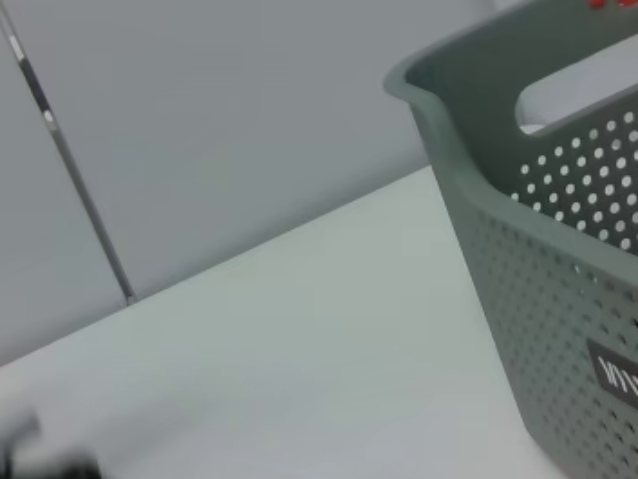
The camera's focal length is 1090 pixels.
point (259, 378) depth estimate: 0.683m
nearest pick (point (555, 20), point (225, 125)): point (555, 20)
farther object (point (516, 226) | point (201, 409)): point (201, 409)
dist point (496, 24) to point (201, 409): 0.301m
